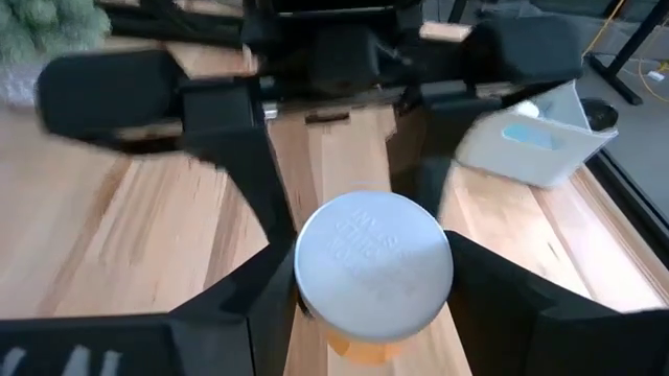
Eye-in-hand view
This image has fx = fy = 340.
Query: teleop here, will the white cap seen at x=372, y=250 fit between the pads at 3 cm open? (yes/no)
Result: No.
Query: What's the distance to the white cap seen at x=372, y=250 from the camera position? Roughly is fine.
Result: 9 cm.
